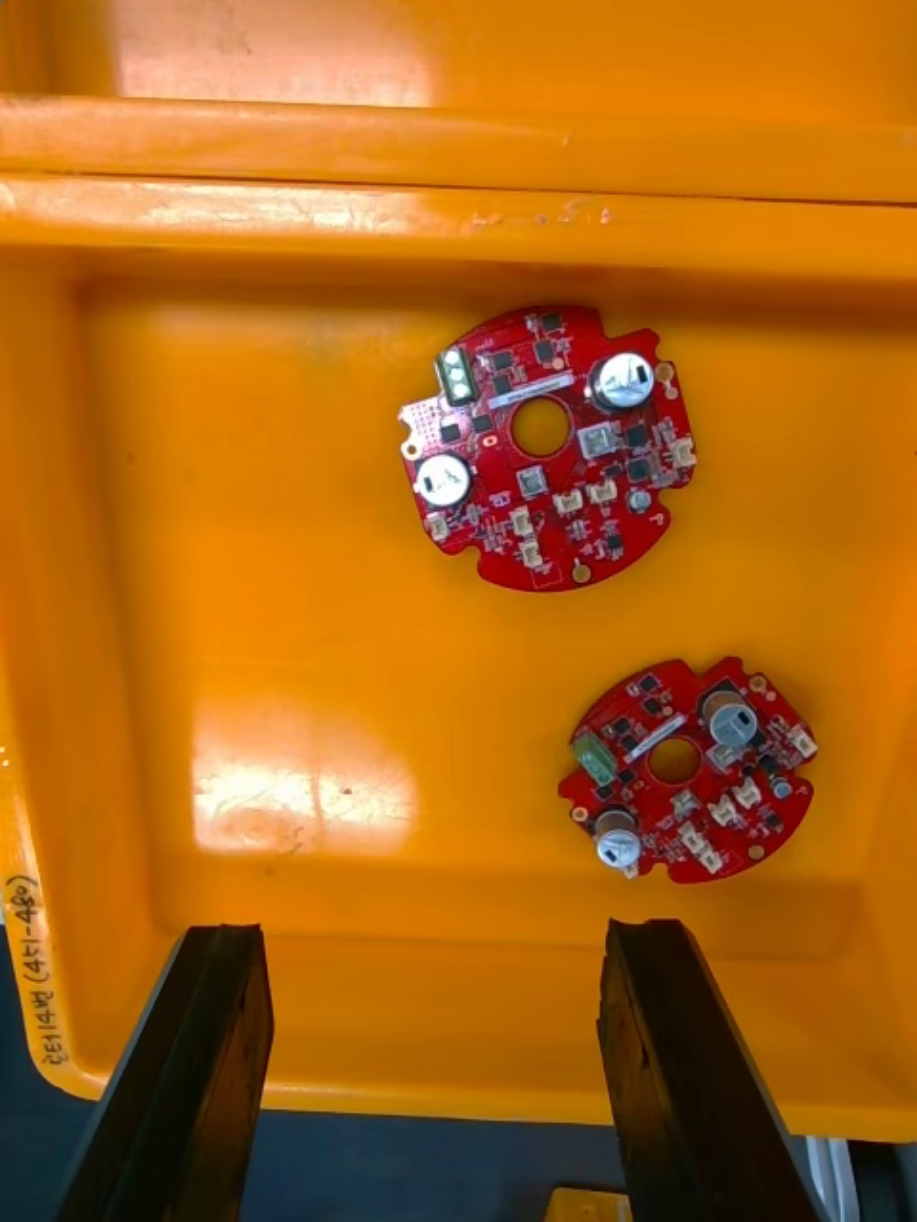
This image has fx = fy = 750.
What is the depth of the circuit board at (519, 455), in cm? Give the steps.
Real size ≈ 9.0 cm
Edge pixels: (411, 483), (685, 414)
Size in the image = √((685 − 411)² + (483 − 414)²) = 283 px
Depth = focal length × real size / size in the image = 750 × 9.0 / 283 = 23.9 cm
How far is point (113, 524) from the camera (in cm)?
26.4
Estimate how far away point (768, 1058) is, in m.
0.281
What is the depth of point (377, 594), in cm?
27.1
